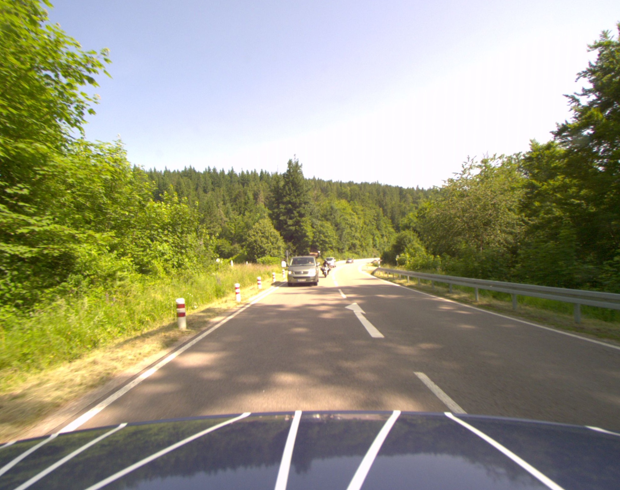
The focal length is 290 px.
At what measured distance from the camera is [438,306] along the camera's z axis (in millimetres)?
10347

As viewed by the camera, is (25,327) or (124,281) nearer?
(25,327)

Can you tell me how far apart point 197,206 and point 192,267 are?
4.12 m

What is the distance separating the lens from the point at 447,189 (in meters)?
34.5

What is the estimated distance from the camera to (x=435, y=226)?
39.3 m

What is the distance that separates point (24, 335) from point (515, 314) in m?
12.1

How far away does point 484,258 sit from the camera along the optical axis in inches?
612

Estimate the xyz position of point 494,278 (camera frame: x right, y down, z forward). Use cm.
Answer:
(976, 182, 1579)

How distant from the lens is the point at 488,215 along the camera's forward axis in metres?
37.5

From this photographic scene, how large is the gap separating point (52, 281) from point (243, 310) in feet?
17.6

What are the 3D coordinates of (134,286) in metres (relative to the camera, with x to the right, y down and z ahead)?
(-5.54, 1.32, 8.88)

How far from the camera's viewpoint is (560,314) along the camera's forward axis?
9.05 meters

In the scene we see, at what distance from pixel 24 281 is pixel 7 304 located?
0.50 meters

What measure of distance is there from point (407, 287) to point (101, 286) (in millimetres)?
14810

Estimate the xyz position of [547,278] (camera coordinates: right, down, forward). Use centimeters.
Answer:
(963, 142, 1217)

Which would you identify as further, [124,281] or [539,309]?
[539,309]

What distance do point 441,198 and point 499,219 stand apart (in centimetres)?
792

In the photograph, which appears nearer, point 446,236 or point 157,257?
point 157,257

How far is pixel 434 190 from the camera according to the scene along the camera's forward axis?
40161 millimetres

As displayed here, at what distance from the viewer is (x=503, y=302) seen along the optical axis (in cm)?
1169

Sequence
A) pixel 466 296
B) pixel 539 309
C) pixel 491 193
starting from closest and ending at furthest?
pixel 539 309 < pixel 466 296 < pixel 491 193

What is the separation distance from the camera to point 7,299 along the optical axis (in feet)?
18.1

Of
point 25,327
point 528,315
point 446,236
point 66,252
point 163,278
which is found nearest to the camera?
point 25,327
